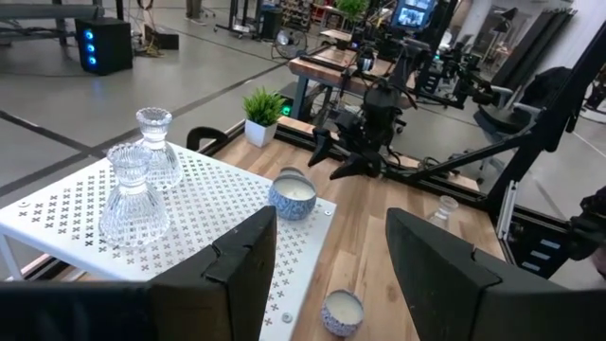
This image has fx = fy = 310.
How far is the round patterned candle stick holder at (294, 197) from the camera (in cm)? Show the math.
True size ≈ 6.2 cm
Opposite edges: (275, 179), (309, 213)
Size in pixels = √((309 − 275)² + (213 − 179)²) = 48 px
Distance from the camera = focal length × true size / size in pixels = 310 × 6.2 / 48 = 40.0 cm
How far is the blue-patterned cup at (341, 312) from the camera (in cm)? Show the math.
True size ≈ 5.9 cm
Opposite edges: (324, 301), (359, 325)
Size in pixels = √((359 − 324)² + (325 − 301)²) = 42 px
Distance from the camera = focal length × true size / size in pixels = 310 × 5.9 / 42 = 43.5 cm
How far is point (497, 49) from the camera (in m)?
4.278
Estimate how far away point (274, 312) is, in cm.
28.3
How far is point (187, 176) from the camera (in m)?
0.425
